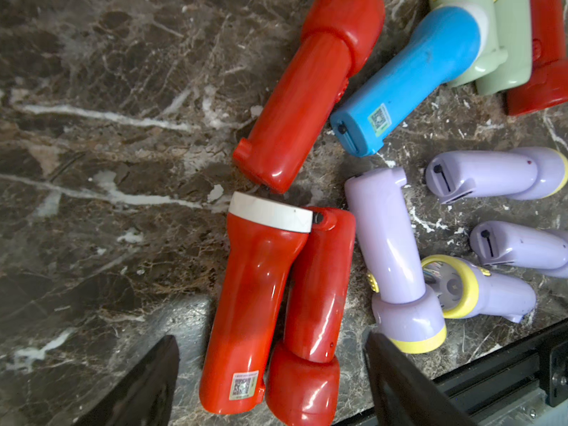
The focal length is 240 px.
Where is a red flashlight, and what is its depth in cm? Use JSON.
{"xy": [344, 24], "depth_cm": 13.4}
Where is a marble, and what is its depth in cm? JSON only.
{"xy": [98, 102], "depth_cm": 13.1}
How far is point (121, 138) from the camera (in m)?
0.135
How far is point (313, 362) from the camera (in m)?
0.148
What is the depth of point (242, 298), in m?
0.129
